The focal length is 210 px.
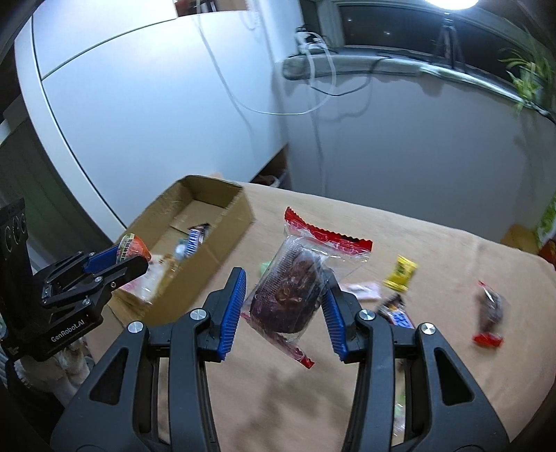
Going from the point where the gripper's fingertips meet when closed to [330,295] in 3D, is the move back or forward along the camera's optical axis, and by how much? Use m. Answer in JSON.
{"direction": "back", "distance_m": 0.040}

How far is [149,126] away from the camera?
1.076 feet

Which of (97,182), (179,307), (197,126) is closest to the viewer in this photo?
(179,307)

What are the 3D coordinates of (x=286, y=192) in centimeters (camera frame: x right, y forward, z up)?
(1.1, 37.5, 4.9)

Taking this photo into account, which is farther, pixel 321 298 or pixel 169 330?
pixel 321 298

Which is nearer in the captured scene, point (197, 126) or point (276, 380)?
point (276, 380)

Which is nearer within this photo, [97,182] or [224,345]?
[224,345]

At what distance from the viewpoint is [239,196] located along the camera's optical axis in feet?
0.960

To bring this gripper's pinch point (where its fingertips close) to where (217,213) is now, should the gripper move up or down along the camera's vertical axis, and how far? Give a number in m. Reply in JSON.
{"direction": "up", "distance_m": 0.049}

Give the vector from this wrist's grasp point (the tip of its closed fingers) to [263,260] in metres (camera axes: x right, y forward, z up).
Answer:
(-0.023, 0.158, -0.018)

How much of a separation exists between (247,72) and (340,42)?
0.567 metres

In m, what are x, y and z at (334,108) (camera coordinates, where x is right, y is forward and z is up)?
(0.171, 0.591, 0.350)

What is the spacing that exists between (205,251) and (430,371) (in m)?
0.254

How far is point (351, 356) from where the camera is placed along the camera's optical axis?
2.42 inches

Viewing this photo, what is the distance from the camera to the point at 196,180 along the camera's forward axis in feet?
1.207

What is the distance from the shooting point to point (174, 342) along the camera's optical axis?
0.189ft

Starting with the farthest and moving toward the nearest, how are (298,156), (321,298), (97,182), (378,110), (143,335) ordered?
(298,156), (378,110), (97,182), (321,298), (143,335)

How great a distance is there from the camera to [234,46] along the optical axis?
0.416 m

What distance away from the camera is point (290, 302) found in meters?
0.092

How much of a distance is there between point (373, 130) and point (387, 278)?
51.3 centimetres

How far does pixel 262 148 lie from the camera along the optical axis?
2.174ft

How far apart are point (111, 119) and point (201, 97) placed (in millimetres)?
218

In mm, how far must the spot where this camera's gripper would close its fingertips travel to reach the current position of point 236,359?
145

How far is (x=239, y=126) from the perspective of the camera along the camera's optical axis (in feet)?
1.787

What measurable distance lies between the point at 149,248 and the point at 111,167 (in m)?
0.166

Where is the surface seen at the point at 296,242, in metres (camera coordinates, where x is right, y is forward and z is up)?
(0.008, 0.105, -0.011)

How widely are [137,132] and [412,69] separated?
2.150 ft
